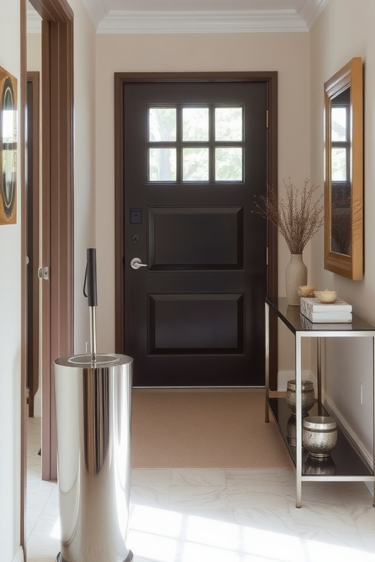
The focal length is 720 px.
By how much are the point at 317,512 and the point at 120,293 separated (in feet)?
7.78

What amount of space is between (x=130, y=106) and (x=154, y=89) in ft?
0.67

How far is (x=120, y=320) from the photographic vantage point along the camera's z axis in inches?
201

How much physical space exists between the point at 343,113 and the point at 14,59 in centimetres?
196

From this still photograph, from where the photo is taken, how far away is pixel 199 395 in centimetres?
514

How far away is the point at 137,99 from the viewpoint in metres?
5.04

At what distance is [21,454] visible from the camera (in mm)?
2547

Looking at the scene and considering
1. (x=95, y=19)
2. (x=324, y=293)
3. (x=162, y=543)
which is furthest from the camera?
(x=95, y=19)

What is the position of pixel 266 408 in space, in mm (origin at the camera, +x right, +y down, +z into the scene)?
(497, 805, 4644)

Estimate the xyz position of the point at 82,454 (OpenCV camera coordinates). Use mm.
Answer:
(-359, 590, 2485)

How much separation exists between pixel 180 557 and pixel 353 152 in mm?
2007

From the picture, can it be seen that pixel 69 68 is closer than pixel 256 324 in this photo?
Yes

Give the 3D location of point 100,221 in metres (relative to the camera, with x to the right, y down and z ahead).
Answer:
(-0.61, -0.42, 5.04)

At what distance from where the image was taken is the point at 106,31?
16.2ft

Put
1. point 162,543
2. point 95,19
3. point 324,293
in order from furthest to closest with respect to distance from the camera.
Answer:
point 95,19
point 324,293
point 162,543

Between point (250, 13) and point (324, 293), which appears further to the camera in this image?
point (250, 13)

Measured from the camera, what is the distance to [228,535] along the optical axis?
2908mm

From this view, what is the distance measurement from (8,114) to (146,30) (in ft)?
9.62

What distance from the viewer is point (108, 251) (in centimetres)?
505

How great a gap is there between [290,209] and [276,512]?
2.00 m

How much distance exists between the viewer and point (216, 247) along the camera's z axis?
202 inches

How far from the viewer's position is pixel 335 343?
4212mm

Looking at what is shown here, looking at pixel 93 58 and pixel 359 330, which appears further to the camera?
pixel 93 58
